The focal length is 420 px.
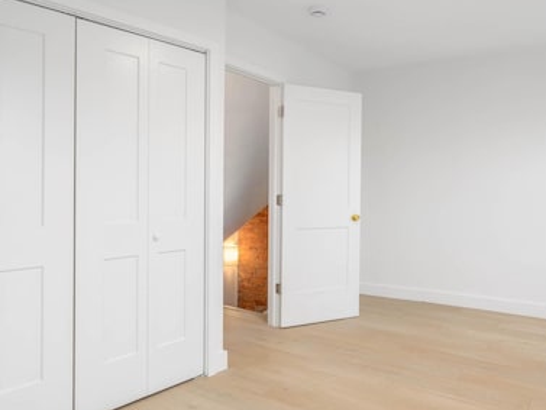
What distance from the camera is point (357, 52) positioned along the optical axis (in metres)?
4.07

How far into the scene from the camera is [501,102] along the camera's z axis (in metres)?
3.92

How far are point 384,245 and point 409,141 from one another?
4.00ft

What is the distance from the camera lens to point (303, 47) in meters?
3.90

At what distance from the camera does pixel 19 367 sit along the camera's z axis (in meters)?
2.03

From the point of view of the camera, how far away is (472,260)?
13.5ft

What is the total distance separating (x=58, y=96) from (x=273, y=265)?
2161 mm

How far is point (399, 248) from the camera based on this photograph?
460cm

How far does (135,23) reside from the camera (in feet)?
7.61

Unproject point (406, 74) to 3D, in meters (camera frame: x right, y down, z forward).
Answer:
(1.50, -1.46, 4.50)

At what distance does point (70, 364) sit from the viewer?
85.9 inches

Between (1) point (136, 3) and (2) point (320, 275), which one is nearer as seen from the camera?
(1) point (136, 3)

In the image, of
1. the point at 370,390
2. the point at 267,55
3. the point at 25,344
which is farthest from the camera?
the point at 267,55

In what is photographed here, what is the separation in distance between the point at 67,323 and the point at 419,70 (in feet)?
13.2

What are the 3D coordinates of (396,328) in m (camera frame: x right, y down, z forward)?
(1.10, 1.09, 3.61)

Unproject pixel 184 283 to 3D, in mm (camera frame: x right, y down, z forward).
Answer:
(-526, 477, 2626)

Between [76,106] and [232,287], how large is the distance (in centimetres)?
452

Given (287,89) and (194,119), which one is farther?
(287,89)

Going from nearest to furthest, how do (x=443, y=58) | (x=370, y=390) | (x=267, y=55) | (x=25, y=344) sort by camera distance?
(x=25, y=344) → (x=370, y=390) → (x=267, y=55) → (x=443, y=58)

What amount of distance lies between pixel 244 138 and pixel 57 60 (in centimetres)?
235

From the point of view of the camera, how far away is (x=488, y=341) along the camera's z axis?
3213mm

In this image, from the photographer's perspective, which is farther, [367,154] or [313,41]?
[367,154]

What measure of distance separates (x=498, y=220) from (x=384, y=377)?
2257 mm
